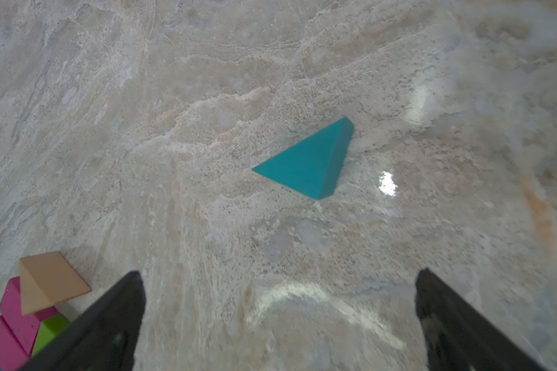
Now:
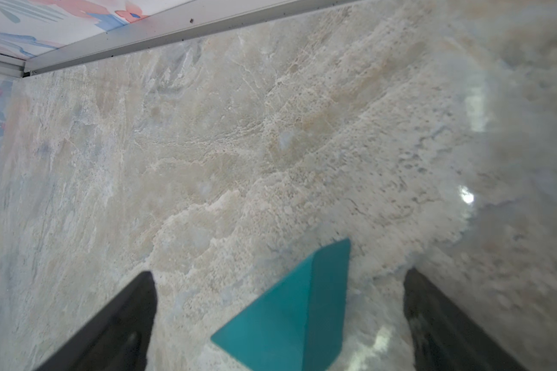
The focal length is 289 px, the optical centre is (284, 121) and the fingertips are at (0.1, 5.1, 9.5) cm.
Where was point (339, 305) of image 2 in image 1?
[339, 165]
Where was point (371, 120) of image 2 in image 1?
[386, 53]
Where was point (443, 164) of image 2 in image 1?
[425, 87]
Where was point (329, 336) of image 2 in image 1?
[332, 181]
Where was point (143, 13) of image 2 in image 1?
out of view
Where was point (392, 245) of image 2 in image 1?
[382, 132]
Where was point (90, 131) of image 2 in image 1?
[106, 16]
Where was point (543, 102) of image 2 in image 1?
[490, 61]
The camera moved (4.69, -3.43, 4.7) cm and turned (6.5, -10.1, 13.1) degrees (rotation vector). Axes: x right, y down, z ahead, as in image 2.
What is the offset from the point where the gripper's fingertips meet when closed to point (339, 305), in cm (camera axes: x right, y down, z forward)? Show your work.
In image 1: (339, 165)
Lens distortion: small
With the camera's turn undone = (339, 165) rotated by (-6.5, 10.1, -13.1) degrees = (409, 182)
Disparity in y = 182 − 305 = -123 px
Pixels from centre = 182 − 121 = 61 px
Depth = (focal length × move down − pixels from centre × move ahead) ÷ disparity = (289 × (-3.43) − 61 × 4.7) ÷ (-123) = (-991.27 − 286.7) ÷ (-123) = -1277.97 ÷ (-123) = 10.4 cm
Right of the camera ≈ 2.0 cm
Down from the camera ≈ 6.2 cm
Offset = (right, down, depth) − fingertips = (2.0, 6.2, 10.4) − (0.1, 5.1, 9.5) = (1.9, 1.1, 0.9) cm
Would the fingertips close on that exact spot? maybe
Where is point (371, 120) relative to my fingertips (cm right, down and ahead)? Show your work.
In image 1: (386, 53)
Lens distortion: small, but non-square pixels can throw off triangulation
Depth by eye ≈ 11.6 cm
Right of the camera = (x − centre x) × depth ÷ focal length = (371 − 284) × 11.6 ÷ 289 = 3.5 cm
Down from the camera = (y − centre y) × depth ÷ focal length = (120 − 121) × 11.6 ÷ 289 = 0.0 cm
Offset = (right, down, depth) − fingertips = (3.5, 0.0, 11.6) − (0.1, 5.1, 9.5) = (3.4, -5.1, 2.1) cm
Would the fingertips close on that exact spot? no
